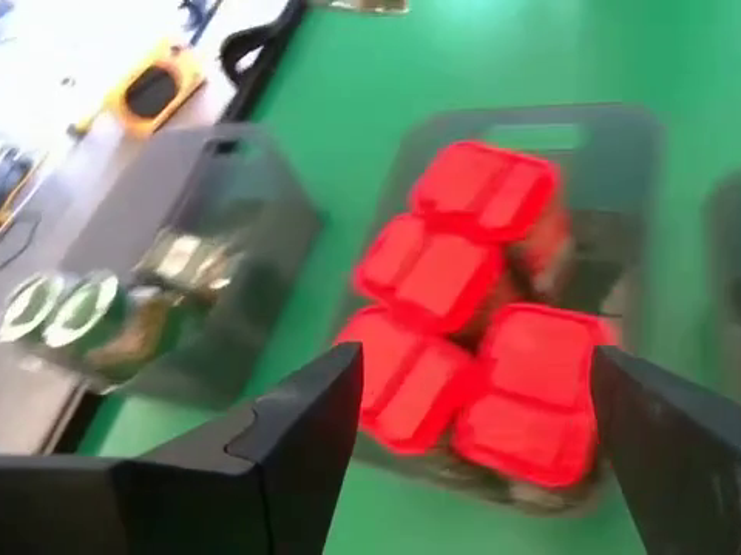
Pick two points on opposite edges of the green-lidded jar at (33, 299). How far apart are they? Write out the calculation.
Real size ~ 4.3 cm
Endpoints: (13, 341), (46, 273)
Apparent size = sqrt((46 - 13)**2 + (341 - 273)**2) = 76 px
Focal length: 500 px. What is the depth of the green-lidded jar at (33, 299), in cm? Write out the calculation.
Depth = focal length * real size / apparent size = 500 * 4.3 / 76 = 28.3 cm
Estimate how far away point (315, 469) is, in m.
0.077
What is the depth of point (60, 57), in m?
3.271
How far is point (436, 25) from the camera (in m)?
0.476
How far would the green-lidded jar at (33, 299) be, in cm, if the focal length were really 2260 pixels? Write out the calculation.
Depth = focal length * real size / apparent size = 2260 * 4.3 / 76 = 127.9 cm
